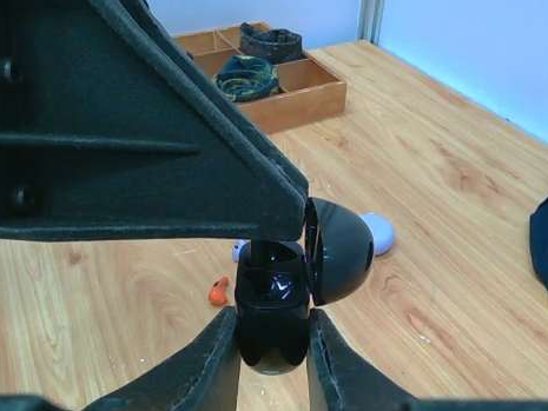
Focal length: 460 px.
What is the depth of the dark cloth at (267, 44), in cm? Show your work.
Actual size: about 9.1 cm
Edges: (241, 40), (302, 50)
Apparent size = sqrt((302 - 241)^2 + (50 - 40)^2) = 62 px
Distance from the camera = focal length * actual size / apparent size = 460 * 9.1 / 62 = 67.5 cm
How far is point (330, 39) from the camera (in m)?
0.869
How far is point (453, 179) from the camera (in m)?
0.547
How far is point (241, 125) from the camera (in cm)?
12.4
